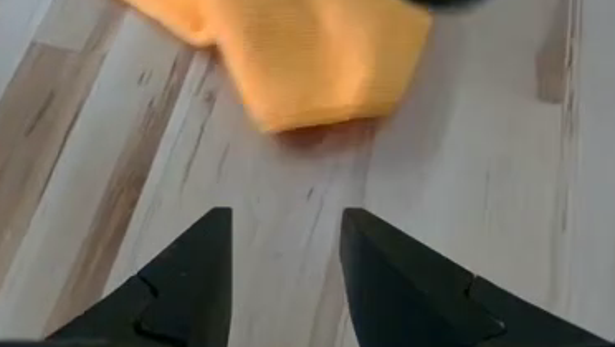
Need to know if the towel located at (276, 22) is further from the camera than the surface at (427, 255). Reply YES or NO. YES.
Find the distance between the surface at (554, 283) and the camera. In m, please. Around 0.229 m.
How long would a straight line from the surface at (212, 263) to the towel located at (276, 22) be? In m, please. roughly 0.182 m
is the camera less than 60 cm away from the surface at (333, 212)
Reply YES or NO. YES.
